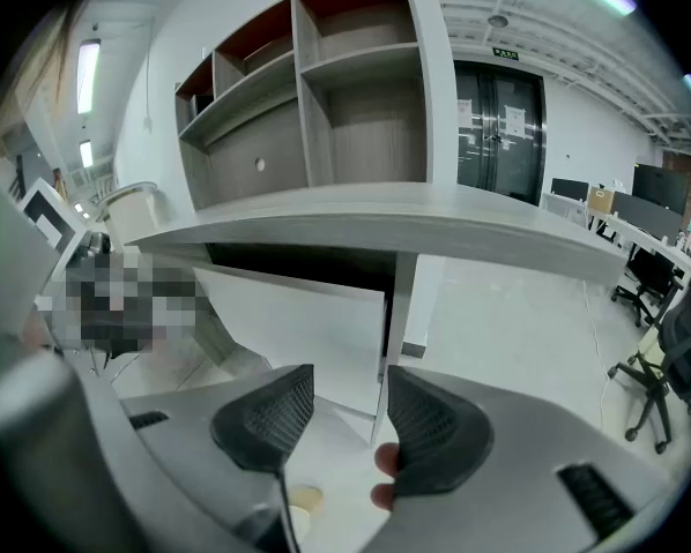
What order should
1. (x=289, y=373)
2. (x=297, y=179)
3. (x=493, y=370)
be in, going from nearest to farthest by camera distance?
(x=289, y=373), (x=297, y=179), (x=493, y=370)

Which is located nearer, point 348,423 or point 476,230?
point 476,230

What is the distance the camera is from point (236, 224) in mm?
68

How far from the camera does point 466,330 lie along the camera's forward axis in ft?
2.609

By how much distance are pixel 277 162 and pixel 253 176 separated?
0.130 meters

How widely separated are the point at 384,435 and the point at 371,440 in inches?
7.93

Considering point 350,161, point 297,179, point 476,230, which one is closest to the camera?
point 476,230

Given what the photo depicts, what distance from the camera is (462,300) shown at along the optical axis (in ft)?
3.273

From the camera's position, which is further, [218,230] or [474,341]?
[474,341]

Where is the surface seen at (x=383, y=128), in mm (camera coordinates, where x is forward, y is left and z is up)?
(352, -91, 364)

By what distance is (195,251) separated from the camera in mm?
180

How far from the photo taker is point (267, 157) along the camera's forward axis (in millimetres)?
502

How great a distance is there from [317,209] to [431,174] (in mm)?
322

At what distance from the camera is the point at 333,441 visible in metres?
0.454

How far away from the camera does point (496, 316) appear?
83.7cm

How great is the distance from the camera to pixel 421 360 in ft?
2.290

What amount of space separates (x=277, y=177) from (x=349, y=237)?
0.621m

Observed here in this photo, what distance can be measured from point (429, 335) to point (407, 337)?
0.690ft

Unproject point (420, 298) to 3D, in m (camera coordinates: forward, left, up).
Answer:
(0.573, -0.258, -0.075)

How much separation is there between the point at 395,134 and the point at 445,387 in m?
0.492

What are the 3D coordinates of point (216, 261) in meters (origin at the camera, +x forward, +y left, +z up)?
(0.177, 0.151, 0.019)

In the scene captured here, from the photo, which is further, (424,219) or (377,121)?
(377,121)

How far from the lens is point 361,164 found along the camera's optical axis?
0.417 meters
